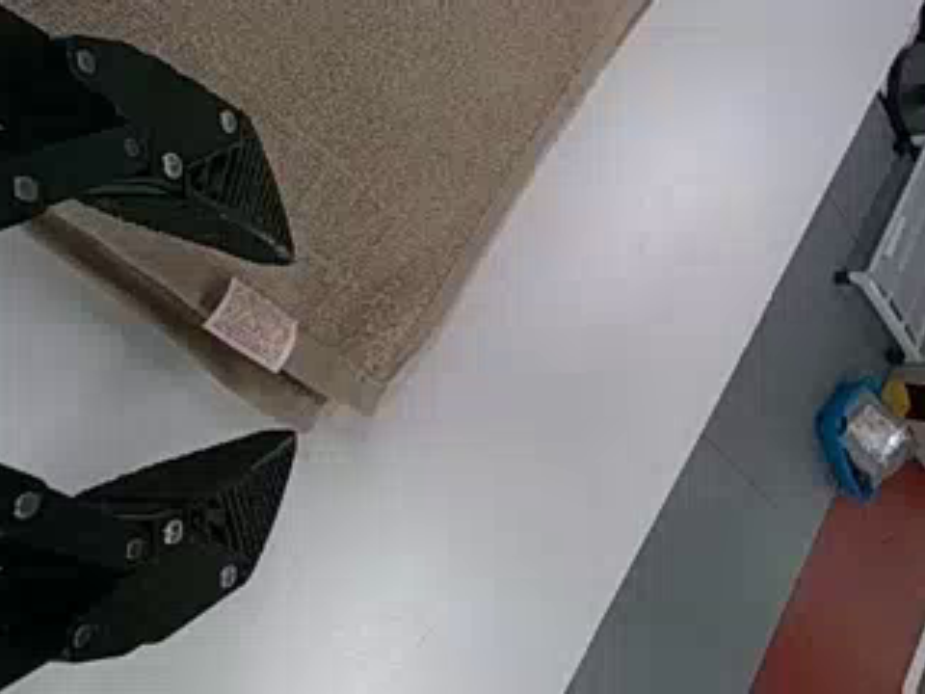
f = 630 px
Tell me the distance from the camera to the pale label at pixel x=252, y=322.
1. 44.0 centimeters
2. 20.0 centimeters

2.

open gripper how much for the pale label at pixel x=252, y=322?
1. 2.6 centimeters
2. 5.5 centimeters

1.

